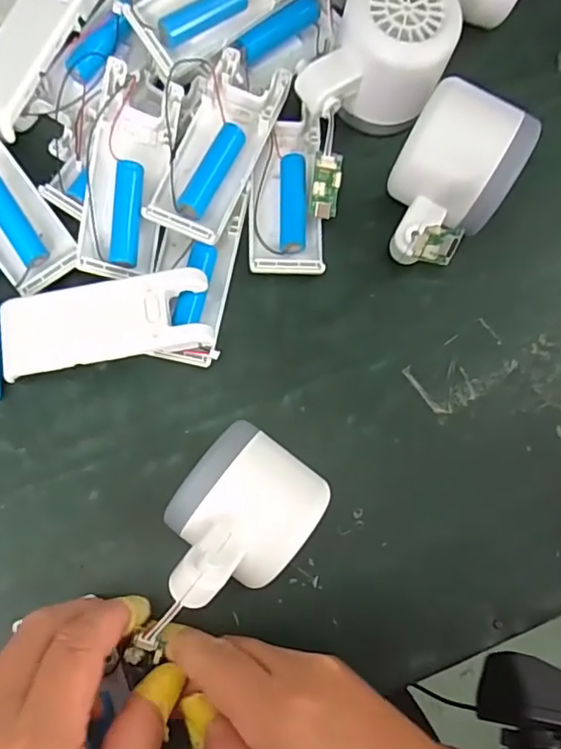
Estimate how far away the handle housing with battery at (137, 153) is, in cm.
29.0
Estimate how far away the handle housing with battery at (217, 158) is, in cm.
30.0
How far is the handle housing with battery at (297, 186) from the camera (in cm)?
30.7
